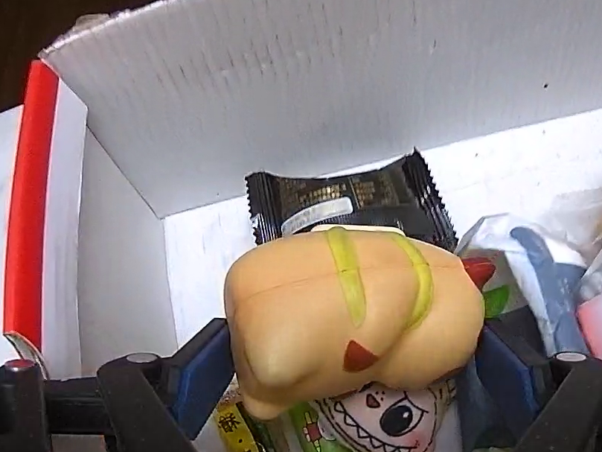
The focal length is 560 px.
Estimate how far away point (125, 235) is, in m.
0.195
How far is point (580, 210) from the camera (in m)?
0.219
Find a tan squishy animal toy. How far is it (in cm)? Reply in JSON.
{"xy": [338, 310], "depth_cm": 12.5}
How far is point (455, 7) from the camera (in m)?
0.183
